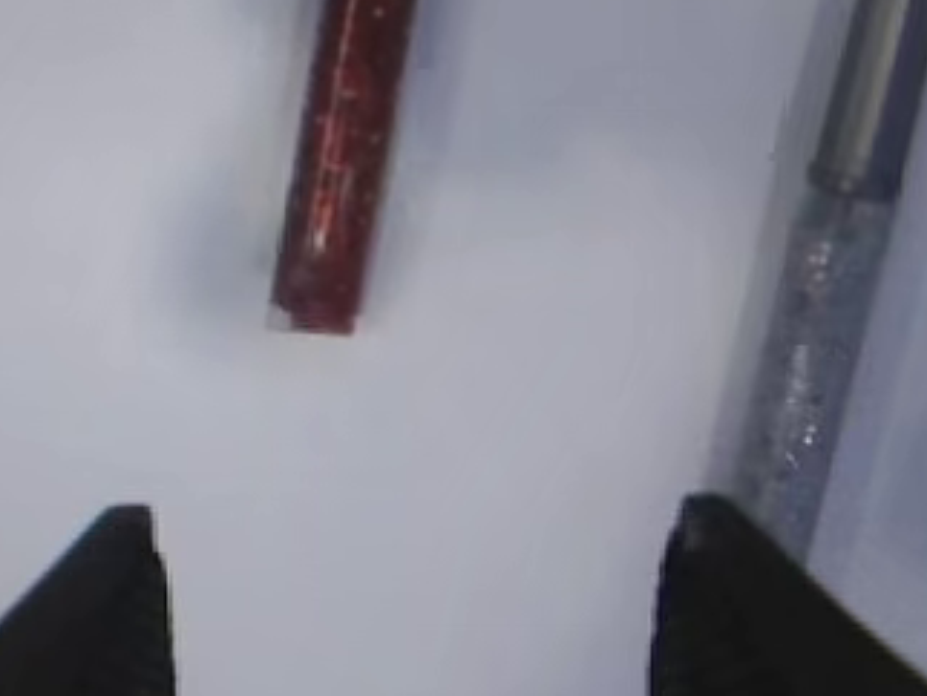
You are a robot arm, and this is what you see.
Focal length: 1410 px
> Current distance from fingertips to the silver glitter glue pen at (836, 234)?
11.4 centimeters
